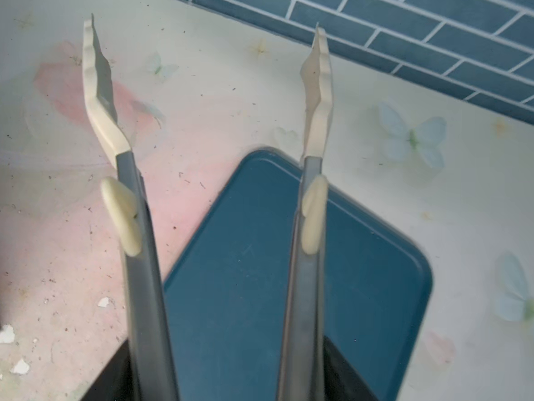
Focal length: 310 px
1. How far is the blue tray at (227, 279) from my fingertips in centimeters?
About 25.8 centimetres
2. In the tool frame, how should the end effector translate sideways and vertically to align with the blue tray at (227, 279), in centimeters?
1.0 centimetres to the right; 16.3 centimetres down
